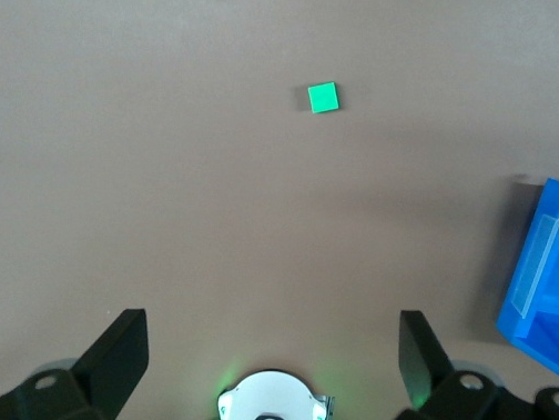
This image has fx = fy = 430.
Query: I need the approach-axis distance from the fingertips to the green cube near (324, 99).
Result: 16.5 in.
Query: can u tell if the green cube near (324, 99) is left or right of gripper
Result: Right.
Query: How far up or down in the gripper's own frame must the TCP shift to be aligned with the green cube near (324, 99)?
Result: 5.0 in up.
